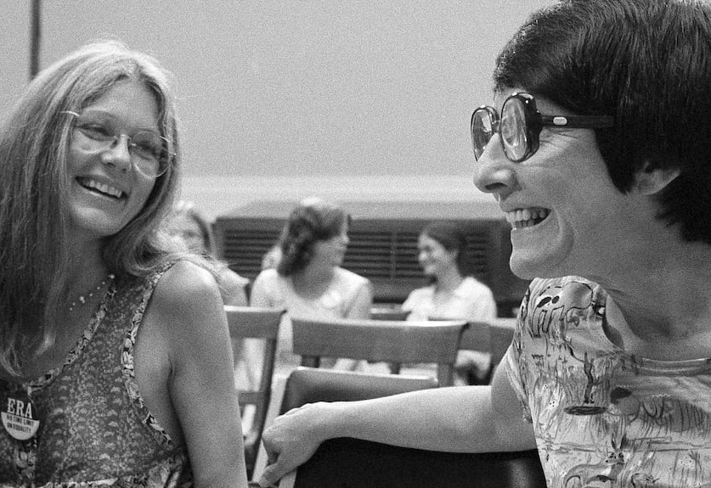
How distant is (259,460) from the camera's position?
81.7 inches

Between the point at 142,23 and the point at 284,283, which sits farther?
the point at 142,23

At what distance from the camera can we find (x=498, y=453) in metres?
1.56

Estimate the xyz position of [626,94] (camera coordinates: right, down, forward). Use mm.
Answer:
(217, -120, 1065)

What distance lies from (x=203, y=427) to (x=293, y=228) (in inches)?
156

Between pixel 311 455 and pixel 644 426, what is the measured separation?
0.62m

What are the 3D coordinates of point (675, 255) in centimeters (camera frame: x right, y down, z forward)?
(27, 1, 113)

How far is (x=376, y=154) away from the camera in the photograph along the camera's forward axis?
980 cm

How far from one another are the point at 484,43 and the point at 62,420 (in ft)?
27.2

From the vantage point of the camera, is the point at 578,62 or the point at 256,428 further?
the point at 256,428

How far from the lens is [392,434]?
1.48m

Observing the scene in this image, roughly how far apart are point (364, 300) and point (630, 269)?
175 inches

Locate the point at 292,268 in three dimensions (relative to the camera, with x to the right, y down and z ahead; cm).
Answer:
(-27, 11, 561)

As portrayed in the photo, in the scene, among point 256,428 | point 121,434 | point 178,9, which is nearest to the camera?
point 121,434

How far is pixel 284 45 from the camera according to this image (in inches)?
393

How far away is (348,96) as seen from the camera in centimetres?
986

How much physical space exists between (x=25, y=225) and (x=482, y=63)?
8205 mm

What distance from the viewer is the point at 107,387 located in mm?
1580

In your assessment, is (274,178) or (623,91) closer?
(623,91)

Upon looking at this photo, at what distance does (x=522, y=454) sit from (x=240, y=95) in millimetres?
8748

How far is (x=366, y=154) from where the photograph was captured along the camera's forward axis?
32.2ft

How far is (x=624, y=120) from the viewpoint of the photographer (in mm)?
1067

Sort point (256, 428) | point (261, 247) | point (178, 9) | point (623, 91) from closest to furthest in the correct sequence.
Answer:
point (623, 91)
point (256, 428)
point (261, 247)
point (178, 9)
